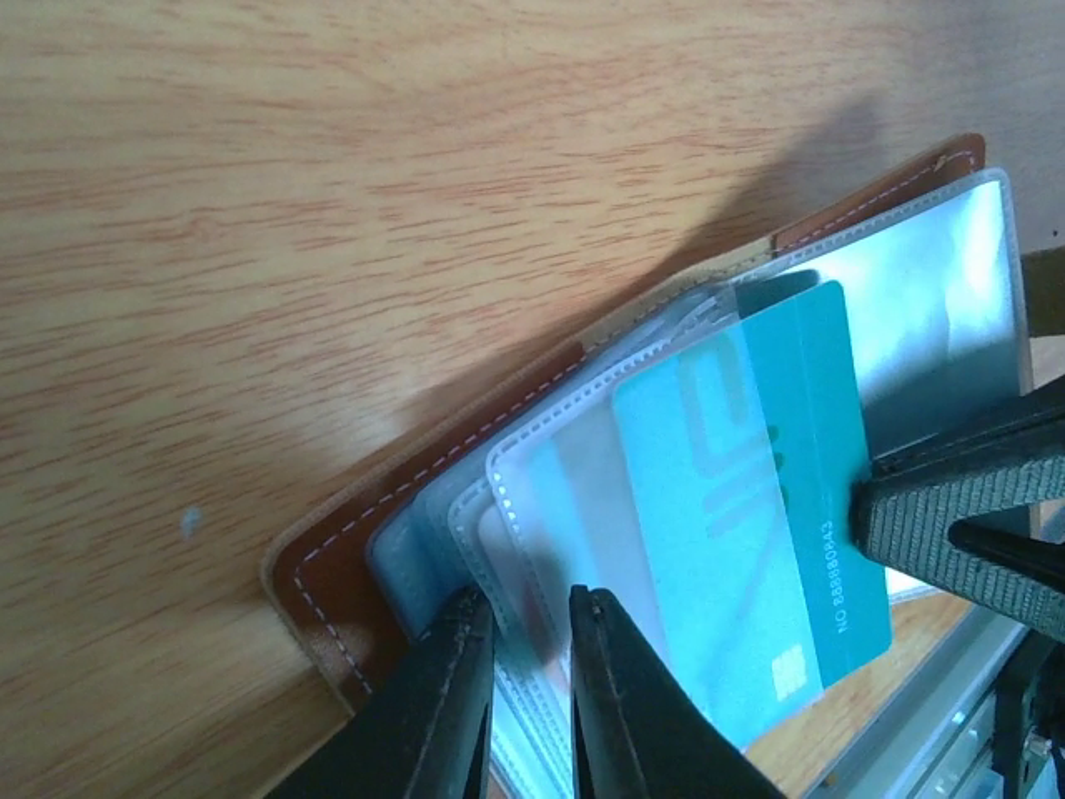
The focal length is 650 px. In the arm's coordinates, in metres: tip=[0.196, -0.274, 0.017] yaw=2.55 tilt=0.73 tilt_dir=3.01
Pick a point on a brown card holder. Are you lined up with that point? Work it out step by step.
Brown card holder: at (320, 583)
Spot straight below the gripper: (531, 625)
Offset right in the image: about -0.027 m
Offset up in the image: about 0.010 m
Image right, in the arm's axes = (cos(yaw), sin(yaw)) = (cos(2.55), sin(2.55)) = (-0.830, 0.558)
Image up, in the arm's axes = (-sin(yaw), cos(yaw)) = (-0.558, -0.830)
Move = offset right * image right + offset up * image up = -0.027 * (-0.830, 0.558) + 0.010 * (-0.558, -0.830) = (0.017, -0.023) m
New position = tip + move = (0.196, -0.274) + (0.017, -0.023) = (0.213, -0.297) m
Distance to move = sqrt(0.017^2 + (-0.023)^2) = 0.029 m
Lined up (within 0.02 m)? 0.029 >= 0.02, so no
